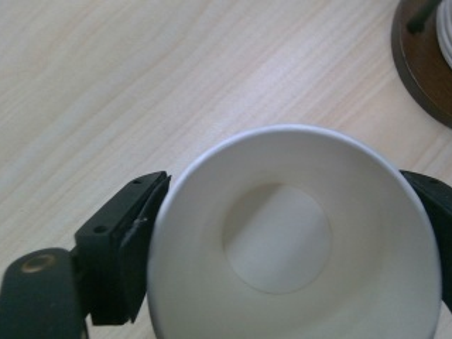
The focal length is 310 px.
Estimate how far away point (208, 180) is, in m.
0.094
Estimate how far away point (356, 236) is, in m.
0.109
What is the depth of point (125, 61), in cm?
16.8
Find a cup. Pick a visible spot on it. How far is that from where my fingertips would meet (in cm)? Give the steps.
Where the fingertips would meet: pixel (276, 190), depth ≈ 11.4 cm
Cup: pixel (294, 257), depth ≈ 14.3 cm
Forward = object depth - fingertip depth = 14.3 - 11.4 = 2.9 cm
Right of the fingertips ≈ 1.1 cm
Down from the fingertips ≈ 3.4 cm
Total distance = √(forward² + right² + down²) = √(2.9² + 1.1² + 3.4²) = 4.6 cm
